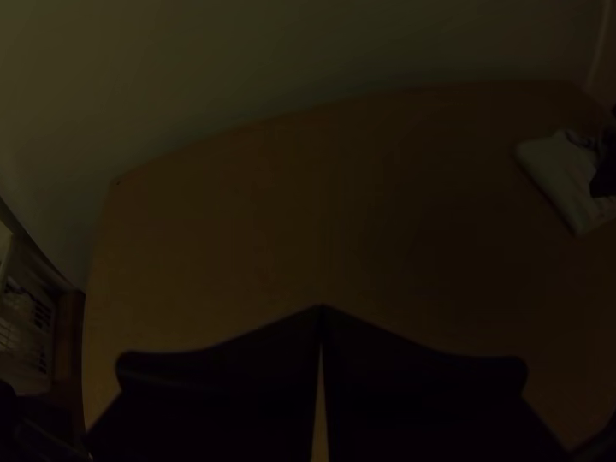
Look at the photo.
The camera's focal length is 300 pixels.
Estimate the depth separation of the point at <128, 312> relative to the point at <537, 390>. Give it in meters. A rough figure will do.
0.13 metres
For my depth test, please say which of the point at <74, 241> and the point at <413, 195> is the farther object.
The point at <74, 241>
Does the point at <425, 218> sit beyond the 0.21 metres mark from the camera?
Yep
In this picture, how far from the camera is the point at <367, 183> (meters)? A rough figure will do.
0.38 metres
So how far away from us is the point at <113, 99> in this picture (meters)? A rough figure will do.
0.39 metres
